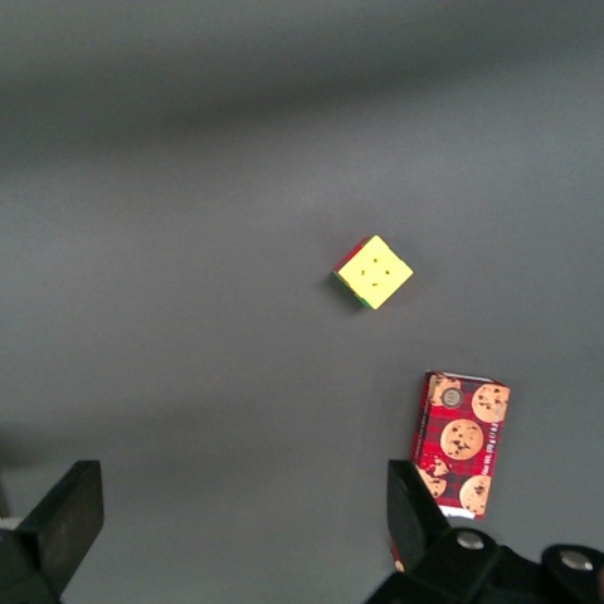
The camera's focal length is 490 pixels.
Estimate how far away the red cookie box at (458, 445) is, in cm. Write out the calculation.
Physical size: about 9.0 cm
Endpoints: (414, 437), (495, 452)
Size in the image = sqrt((495 - 414)^2 + (452 - 437)^2) = 82 px
Depth = focal length * physical size / size in the image = 490 * 9.0 / 82 = 53.8 cm
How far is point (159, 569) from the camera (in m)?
0.591
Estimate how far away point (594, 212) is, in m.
0.555
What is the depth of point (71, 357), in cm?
56.5
